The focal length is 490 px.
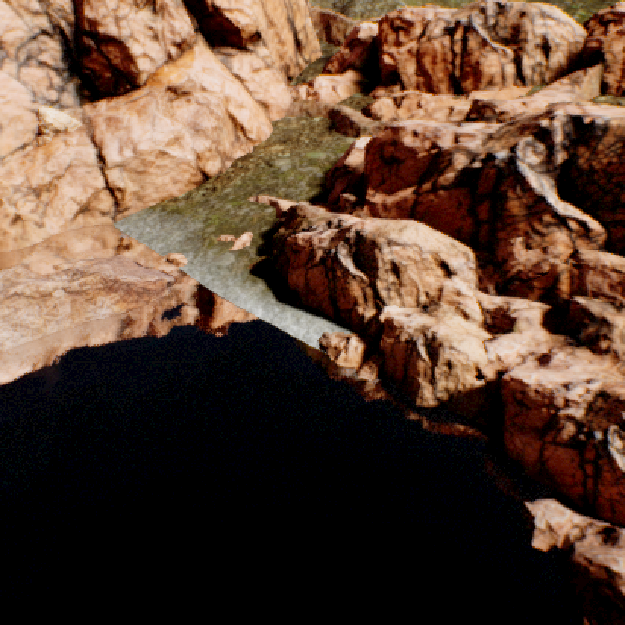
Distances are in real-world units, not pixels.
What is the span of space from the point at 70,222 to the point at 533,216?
28623mm

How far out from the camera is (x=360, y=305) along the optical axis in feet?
71.2

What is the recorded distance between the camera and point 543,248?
2019cm

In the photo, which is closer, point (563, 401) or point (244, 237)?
point (563, 401)

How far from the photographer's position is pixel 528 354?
1846 cm

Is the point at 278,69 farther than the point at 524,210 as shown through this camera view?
Yes

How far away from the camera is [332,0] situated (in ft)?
200

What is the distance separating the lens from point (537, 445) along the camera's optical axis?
16014 mm

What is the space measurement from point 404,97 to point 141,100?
21.7 metres

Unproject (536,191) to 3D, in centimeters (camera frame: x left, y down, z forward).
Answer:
(-911, -503, 2040)

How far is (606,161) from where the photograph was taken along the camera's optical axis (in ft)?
66.1

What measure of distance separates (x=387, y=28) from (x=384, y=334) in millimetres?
37518

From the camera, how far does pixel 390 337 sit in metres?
20.0

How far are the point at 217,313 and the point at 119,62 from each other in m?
27.3

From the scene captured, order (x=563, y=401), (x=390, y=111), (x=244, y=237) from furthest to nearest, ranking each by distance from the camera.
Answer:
1. (x=390, y=111)
2. (x=244, y=237)
3. (x=563, y=401)

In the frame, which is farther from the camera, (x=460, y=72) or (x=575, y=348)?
(x=460, y=72)

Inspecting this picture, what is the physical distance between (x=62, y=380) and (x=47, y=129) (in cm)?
2612

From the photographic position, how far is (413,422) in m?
18.0

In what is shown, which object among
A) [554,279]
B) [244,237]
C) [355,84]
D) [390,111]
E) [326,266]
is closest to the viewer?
[554,279]

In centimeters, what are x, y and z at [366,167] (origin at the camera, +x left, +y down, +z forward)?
(-304, -837, 2753)

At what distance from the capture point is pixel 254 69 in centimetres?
4328

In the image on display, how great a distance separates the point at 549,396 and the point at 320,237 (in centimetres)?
1189

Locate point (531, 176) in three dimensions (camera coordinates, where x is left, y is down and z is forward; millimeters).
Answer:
(-9098, -5757, 20725)
